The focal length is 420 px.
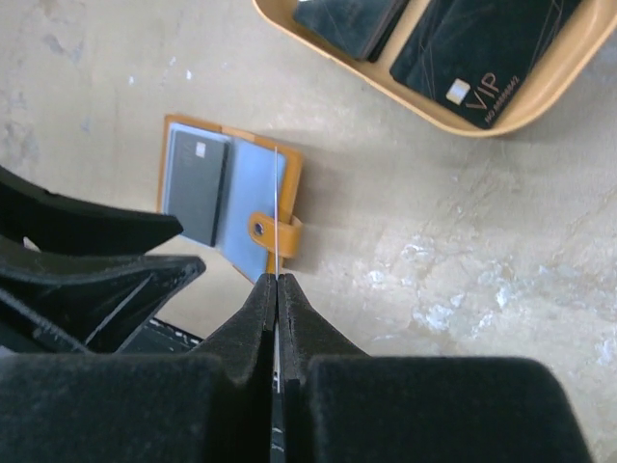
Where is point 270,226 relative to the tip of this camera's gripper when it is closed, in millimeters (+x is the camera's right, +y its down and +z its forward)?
(-15, -21, 133)

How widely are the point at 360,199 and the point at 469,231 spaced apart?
0.072m

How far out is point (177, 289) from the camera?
0.248 m

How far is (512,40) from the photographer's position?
0.221 m

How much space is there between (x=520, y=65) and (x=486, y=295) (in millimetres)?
129

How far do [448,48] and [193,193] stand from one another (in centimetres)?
20.9

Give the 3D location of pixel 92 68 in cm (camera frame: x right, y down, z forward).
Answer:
(-21.0, -15.8, 39.3)

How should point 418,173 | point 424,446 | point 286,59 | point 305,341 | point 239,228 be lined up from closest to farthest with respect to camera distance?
point 424,446 < point 305,341 < point 418,173 < point 286,59 < point 239,228

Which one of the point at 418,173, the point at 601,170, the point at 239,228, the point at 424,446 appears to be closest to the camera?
the point at 424,446

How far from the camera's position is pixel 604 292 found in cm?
22.8

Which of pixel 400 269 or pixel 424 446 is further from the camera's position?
pixel 400 269

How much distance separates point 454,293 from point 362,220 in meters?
0.075

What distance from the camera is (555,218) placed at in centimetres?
23.3

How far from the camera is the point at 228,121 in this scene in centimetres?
32.5

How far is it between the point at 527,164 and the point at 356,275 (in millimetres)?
125

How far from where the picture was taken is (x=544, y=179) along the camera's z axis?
232 mm

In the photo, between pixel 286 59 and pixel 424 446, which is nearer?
pixel 424 446

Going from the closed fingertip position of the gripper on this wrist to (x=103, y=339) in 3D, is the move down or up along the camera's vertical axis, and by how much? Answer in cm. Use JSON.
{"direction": "down", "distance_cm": 4.2}

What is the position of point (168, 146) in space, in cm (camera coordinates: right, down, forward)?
(-11.7, -7.1, 34.2)

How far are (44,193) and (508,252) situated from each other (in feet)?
0.870

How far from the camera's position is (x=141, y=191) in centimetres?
38.7

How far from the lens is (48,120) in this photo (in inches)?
17.38

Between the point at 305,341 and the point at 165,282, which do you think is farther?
the point at 165,282

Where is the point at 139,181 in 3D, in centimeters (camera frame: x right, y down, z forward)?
(-16.0, -4.7, 38.6)

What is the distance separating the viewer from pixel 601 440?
9.48 inches

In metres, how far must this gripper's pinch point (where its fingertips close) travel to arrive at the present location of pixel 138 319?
0.129

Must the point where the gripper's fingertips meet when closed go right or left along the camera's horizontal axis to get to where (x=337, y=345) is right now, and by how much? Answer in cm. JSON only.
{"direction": "right", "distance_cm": 1.7}
